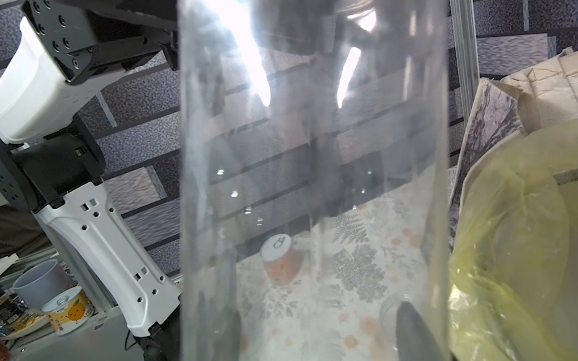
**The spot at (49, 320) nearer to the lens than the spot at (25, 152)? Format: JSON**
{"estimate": false}

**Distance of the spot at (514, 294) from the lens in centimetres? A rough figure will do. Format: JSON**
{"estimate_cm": 16}

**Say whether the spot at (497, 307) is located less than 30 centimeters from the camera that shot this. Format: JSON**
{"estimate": true}

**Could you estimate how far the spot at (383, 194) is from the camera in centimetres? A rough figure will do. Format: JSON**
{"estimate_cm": 6}

